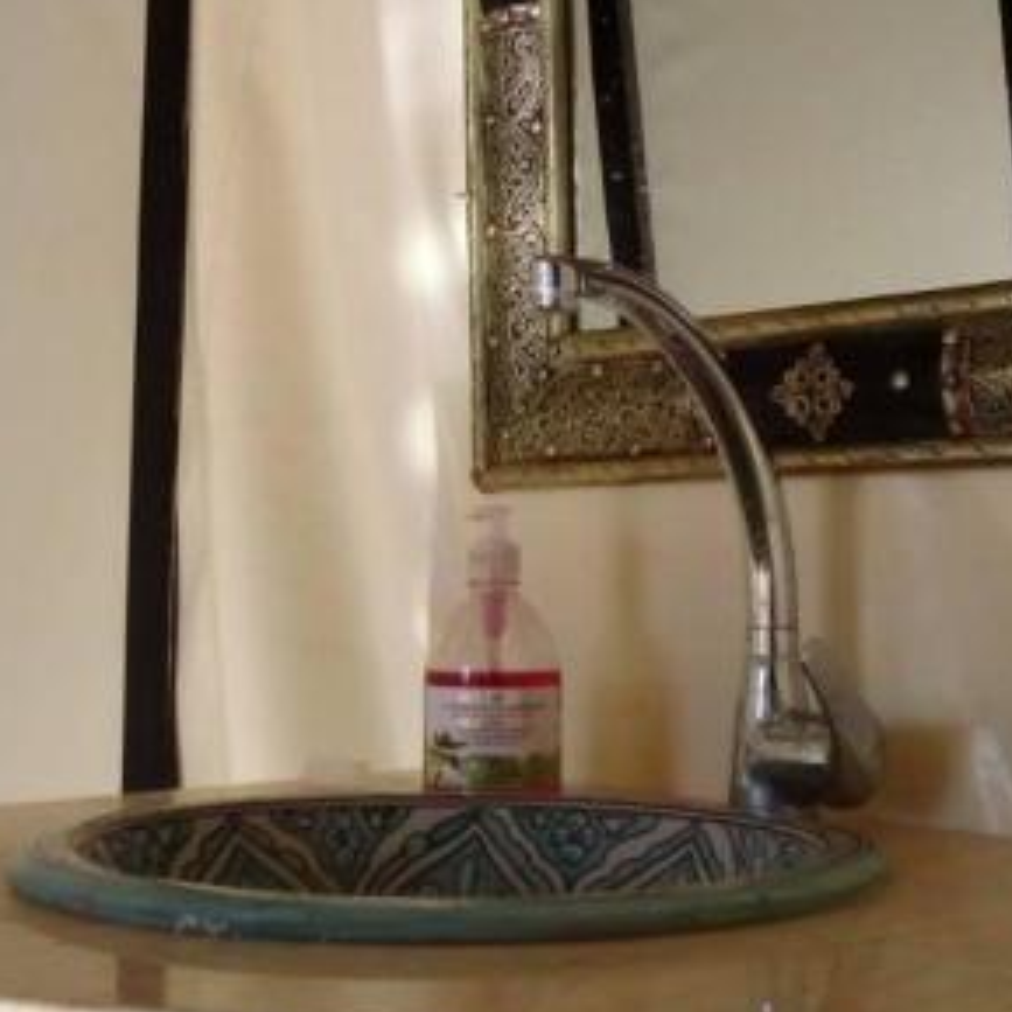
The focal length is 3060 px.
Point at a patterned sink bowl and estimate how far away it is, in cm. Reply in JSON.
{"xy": [439, 866], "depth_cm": 169.0}
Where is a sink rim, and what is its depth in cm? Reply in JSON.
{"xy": [428, 915], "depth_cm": 134.7}
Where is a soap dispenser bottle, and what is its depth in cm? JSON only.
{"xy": [495, 681], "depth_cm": 174.0}
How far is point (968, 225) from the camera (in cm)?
167.9
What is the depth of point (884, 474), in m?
1.721
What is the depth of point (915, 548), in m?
1.706
